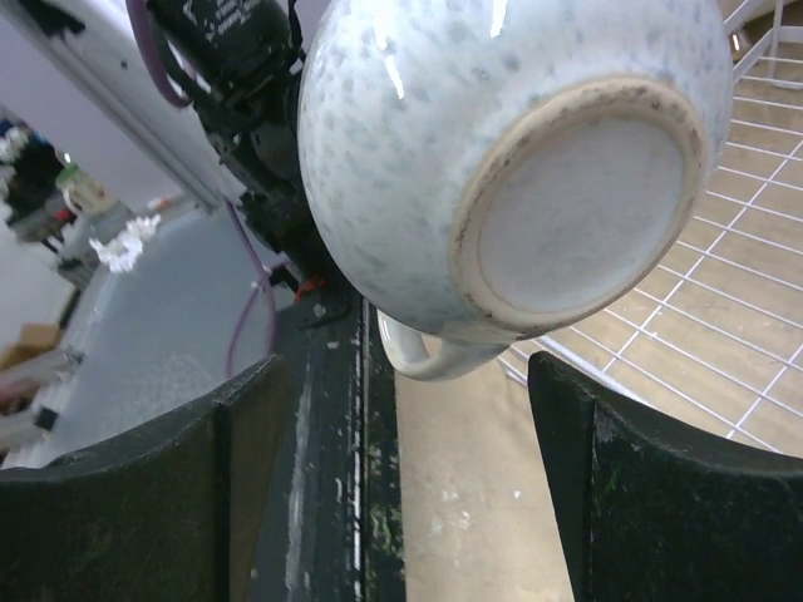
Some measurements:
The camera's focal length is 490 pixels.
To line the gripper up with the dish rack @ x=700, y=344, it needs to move 22 centimetres right.
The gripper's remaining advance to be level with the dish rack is 13 centimetres.
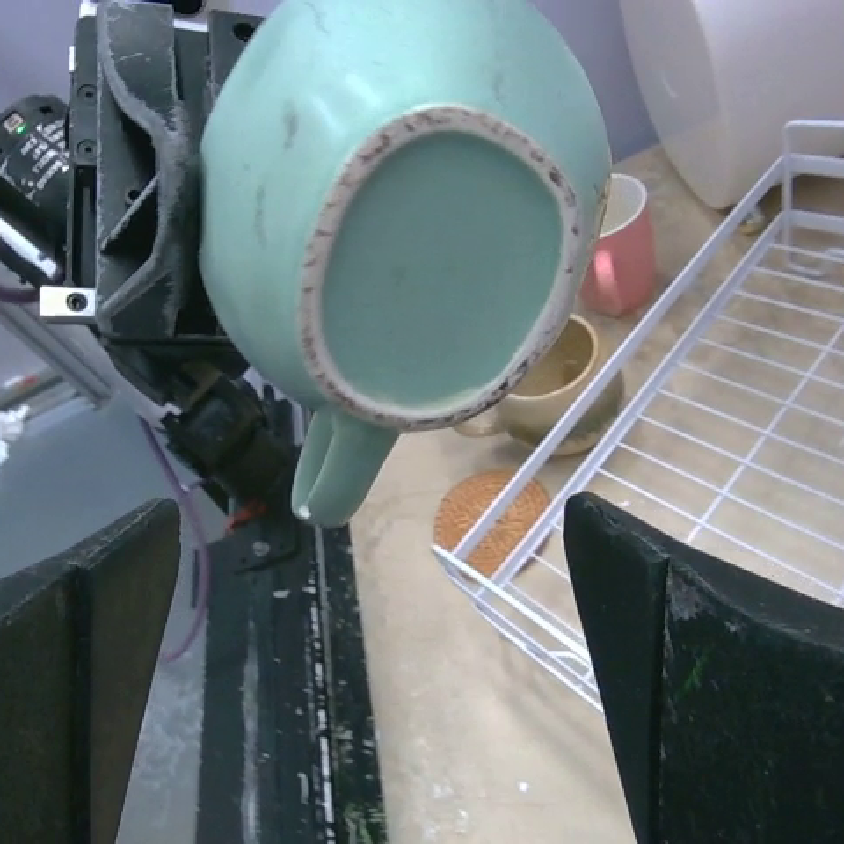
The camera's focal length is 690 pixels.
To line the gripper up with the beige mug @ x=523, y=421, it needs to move 11 centimetres right.
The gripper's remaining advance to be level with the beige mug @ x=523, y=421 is 25 centimetres.
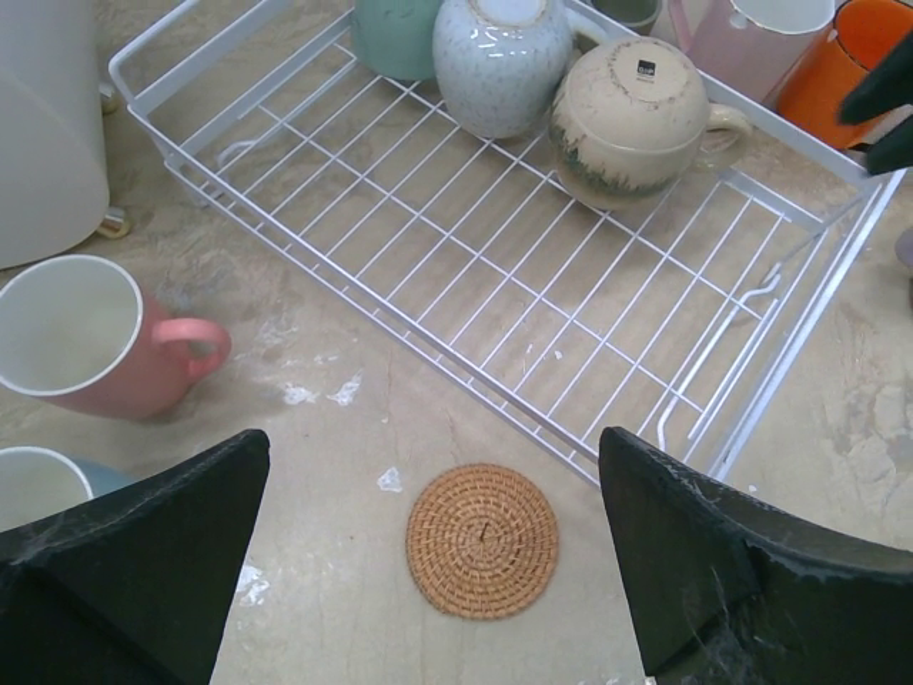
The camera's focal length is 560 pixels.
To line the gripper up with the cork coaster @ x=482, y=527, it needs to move 2 centimetres right.
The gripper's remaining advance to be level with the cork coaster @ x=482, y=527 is 8 centimetres.
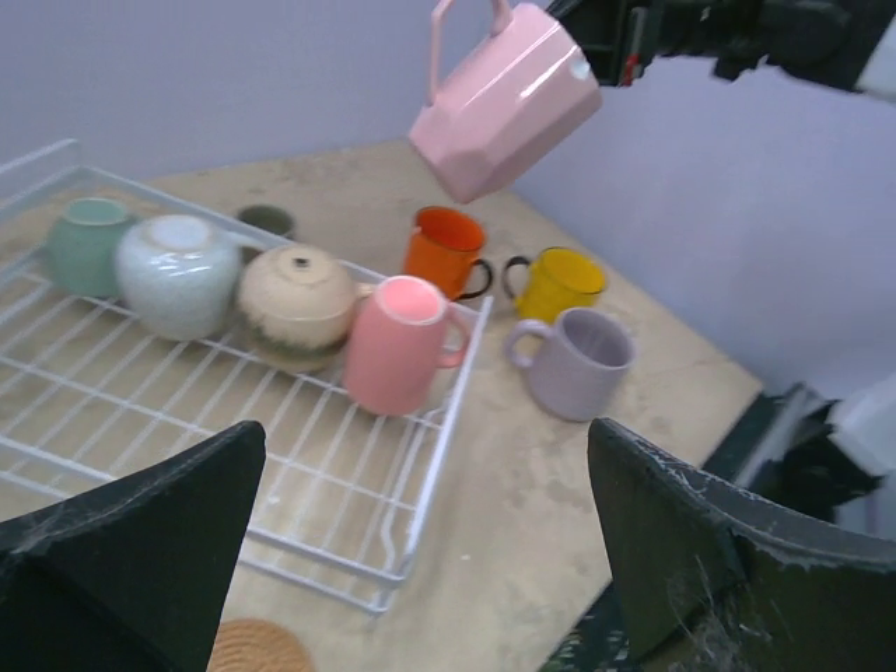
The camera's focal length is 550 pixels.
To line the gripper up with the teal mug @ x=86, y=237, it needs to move 30 centimetres left.
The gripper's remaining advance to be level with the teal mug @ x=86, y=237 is 29 centimetres.
